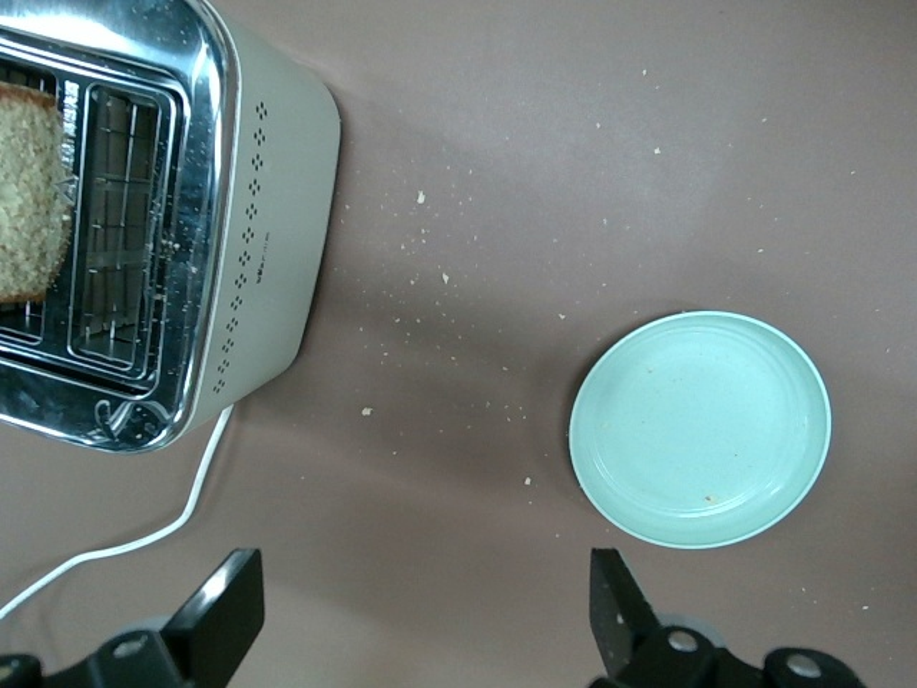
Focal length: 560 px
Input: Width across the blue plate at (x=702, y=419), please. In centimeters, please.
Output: Roughly 20cm.
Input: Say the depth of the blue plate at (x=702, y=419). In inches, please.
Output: The blue plate at (x=702, y=419) sits about 18in away.
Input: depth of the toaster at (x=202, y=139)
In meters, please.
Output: The depth is 0.26m.
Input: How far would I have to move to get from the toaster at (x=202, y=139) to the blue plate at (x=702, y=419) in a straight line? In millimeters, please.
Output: Around 400mm, point to point.
